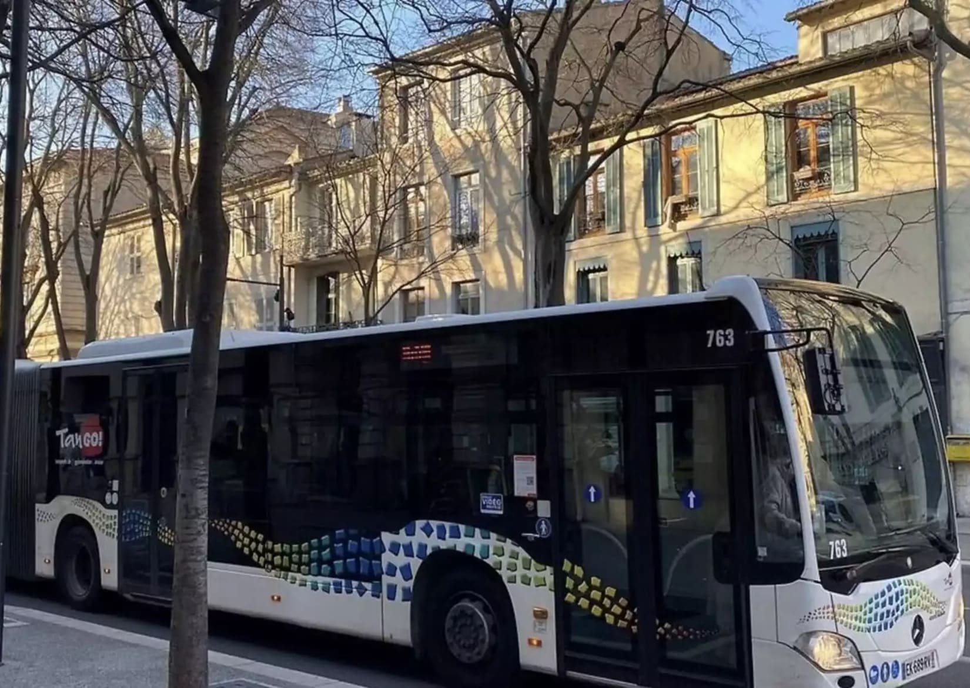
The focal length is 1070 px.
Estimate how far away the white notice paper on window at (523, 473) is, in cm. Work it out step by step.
Endpoints: (524, 454), (525, 497)
Actual size ≈ 31.4 cm
Apparent size = √((525 - 524)² + (497 - 454)²) = 43 px
Depth = focal length · actual size / apparent size = 1070 · 31.4 / 43 = 781.3 cm
